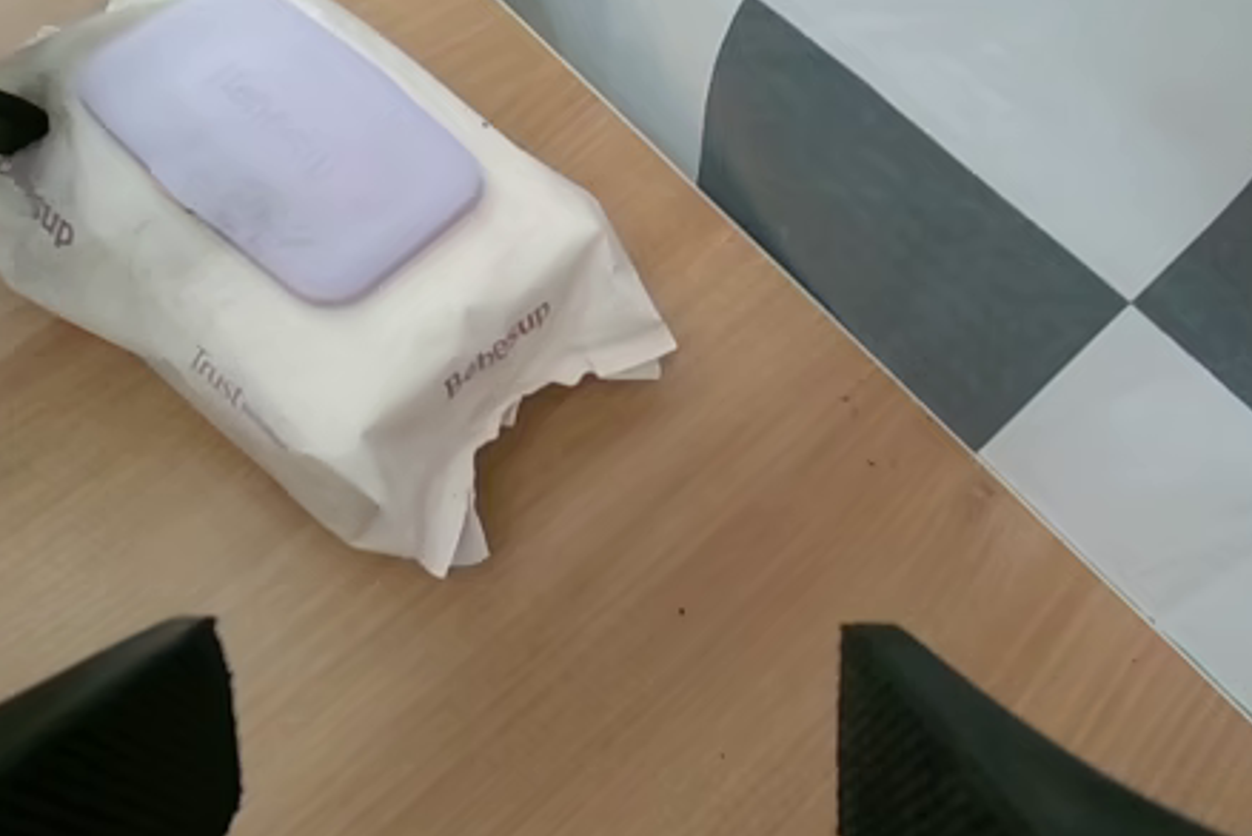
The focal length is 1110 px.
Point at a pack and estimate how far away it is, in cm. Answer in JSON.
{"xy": [357, 386], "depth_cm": 29.0}
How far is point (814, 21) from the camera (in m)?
0.351
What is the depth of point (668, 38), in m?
0.399
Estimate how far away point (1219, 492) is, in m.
0.332
